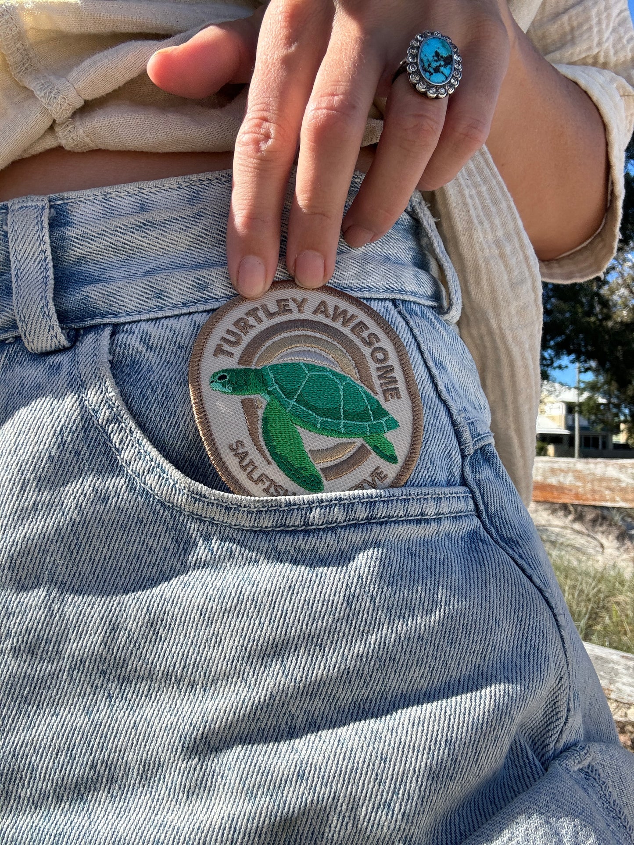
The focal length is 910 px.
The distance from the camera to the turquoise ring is 11.7in.
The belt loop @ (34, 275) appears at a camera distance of 11.7in.
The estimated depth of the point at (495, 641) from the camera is 10.7in.
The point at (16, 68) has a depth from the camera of 12.8in.
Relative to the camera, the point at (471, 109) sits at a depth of 12.1in.
